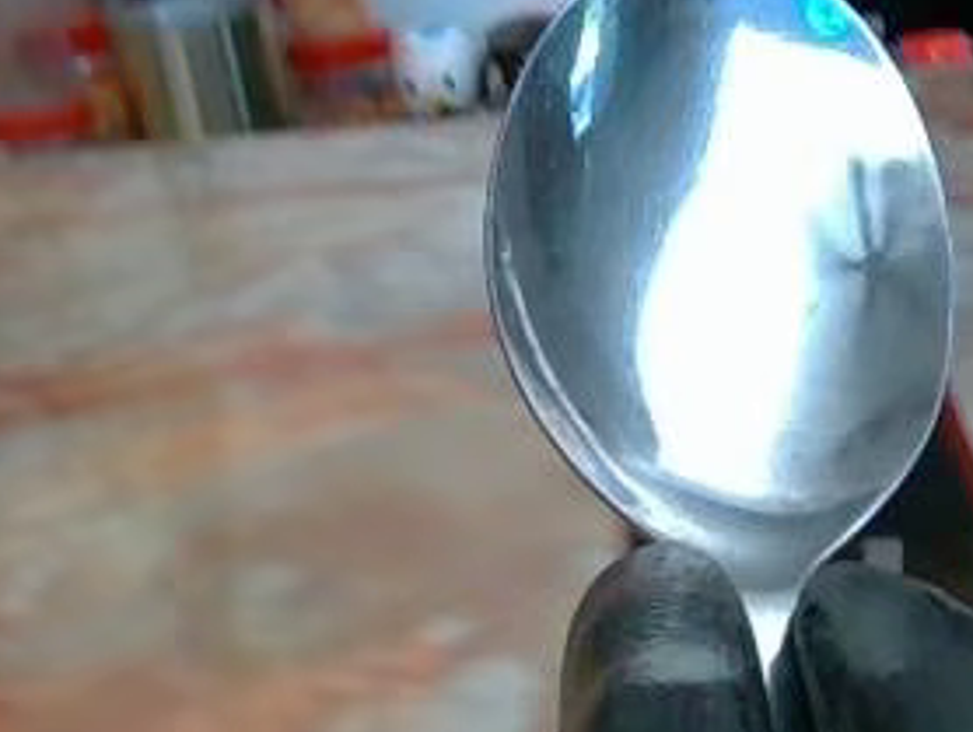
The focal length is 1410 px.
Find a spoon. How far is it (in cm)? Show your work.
Pixel: (719, 257)
Edges: (531, 57), (922, 448)
Span in pixels = √((922 − 531)² + (448 − 57)²) = 553 px
Physical span ≈ 4.6 cm
Depth = focal length × physical span ÷ span in pixels = 1410 × 4.6 ÷ 553 = 11.7 cm
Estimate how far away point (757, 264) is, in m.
0.118
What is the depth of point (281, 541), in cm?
41.4
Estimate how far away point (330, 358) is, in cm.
52.8
